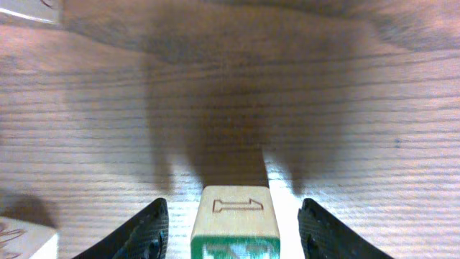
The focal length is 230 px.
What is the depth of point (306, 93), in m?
0.09
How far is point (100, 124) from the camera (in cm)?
9.6
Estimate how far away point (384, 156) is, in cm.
9.7
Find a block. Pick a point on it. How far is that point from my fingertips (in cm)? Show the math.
Where the fingertips would meet: pixel (229, 212), depth: about 9.5 cm
Block: pixel (235, 233), depth: about 7.5 cm
Ahead = object depth - fingertip depth = 7.5 - 9.5 = -2.0 cm
Right of the fingertips: about 0.2 cm
Down from the fingertips: about 0.0 cm
Total distance = sqrt(ahead^2 + right^2 + down^2) = sqrt((-2.0)^2 + 0.2^2 + 0.0^2) = 2.0 cm
